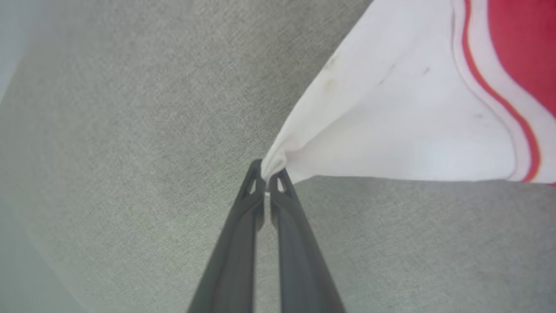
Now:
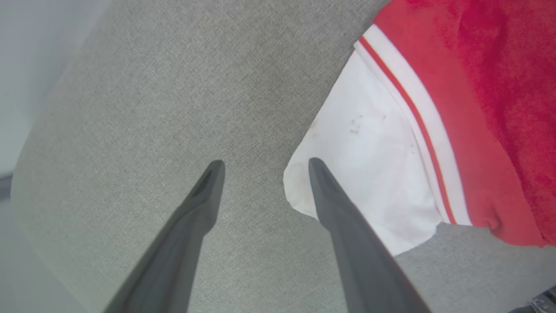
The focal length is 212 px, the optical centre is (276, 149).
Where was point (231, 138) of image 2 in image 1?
[261, 86]
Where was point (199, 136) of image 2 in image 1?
[217, 82]
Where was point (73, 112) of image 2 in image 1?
[61, 44]
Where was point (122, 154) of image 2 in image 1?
[114, 100]
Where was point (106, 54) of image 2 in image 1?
out of view
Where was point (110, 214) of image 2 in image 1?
[94, 177]
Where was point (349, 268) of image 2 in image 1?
on the gripper
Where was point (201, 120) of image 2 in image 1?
[222, 59]
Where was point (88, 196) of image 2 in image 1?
[71, 152]
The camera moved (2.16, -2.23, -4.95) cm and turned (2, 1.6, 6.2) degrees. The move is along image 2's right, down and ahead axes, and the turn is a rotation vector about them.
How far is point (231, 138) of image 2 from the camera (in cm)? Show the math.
Same point in image 1: (261, 86)
Lens distortion: small
Corrected for the turn = (261, 86) rotated by (-2, -1.6, -6.2) degrees = (249, 96)
Shift in y = 96 - 138 = -42 px
Pixels from centre = 96 - 149 = -53 px
Depth = (focal length · move down - pixels from centre · move ahead) / shift = (212 · (-2.23) - (-53) · (-4.95)) / (-42) = (-472.76 - 262.35) / (-42) = -735.11 / (-42) = 17.5 cm
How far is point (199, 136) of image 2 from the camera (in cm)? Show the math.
Same point in image 1: (217, 82)
Lens distortion: small
Corrected for the turn = (217, 82) rotated by (-2, -1.6, -6.2) degrees = (205, 97)
Shift in y = 97 - 136 = -39 px
Pixels from centre = 97 - 149 = -52 px
Depth = (focal length · move down - pixels from centre · move ahead) / shift = (212 · (-2.23) - (-52) · (-4.95)) / (-39) = (-472.76 - 257.4) / (-39) = -730.16 / (-39) = 18.7 cm
